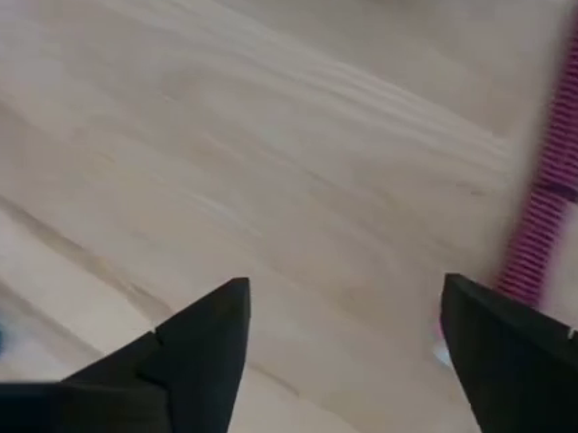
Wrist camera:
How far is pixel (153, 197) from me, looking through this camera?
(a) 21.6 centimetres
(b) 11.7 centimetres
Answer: (a) 21.6 centimetres
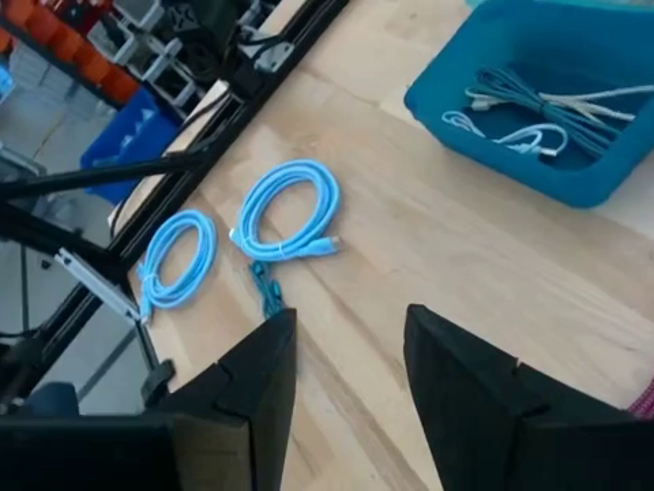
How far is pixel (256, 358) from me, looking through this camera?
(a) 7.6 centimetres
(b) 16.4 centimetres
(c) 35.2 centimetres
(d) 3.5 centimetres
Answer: (a) 7.6 centimetres
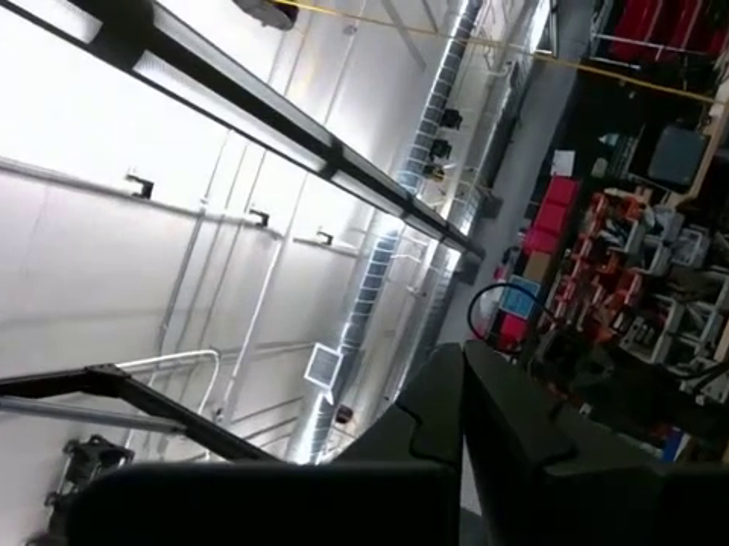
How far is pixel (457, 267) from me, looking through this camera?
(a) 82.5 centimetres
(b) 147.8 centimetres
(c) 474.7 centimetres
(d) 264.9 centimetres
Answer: (c) 474.7 centimetres
